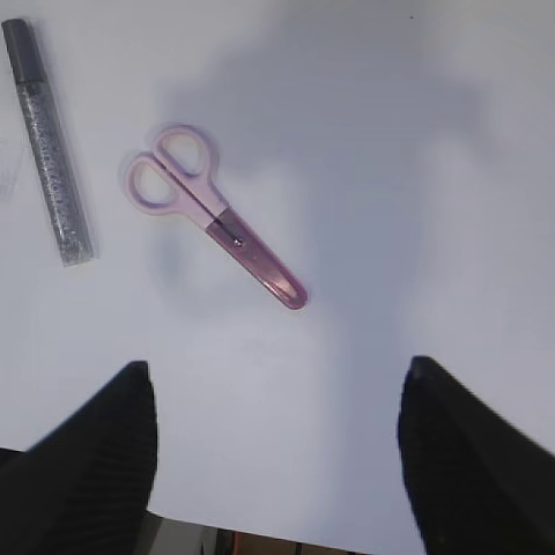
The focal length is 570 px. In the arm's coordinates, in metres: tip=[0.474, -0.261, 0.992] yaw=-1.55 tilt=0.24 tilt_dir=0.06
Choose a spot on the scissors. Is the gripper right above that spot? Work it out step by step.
Scissors: at (195, 199)
Going straight down, the gripper lands at: (272, 234)
Offset right in the image: about -0.043 m
Offset up in the image: about 0.020 m
Image right, in the arm's axes = (cos(yaw), sin(yaw)) = (cos(-1.55), sin(-1.55)) = (0.021, -1.000)
Image up, in the arm's axes = (-sin(yaw), cos(yaw)) = (1.000, 0.021)
Move = offset right * image right + offset up * image up = -0.043 * (0.021, -1.000) + 0.020 * (1.000, 0.021) = (0.019, 0.043) m
New position = tip + move = (0.474, -0.261) + (0.019, 0.043) = (0.493, -0.218) m
Length of the move = sqrt(0.019^2 + 0.043^2) = 0.047 m
Lined up (within 0.02 m)? 0.047 >= 0.02, so no
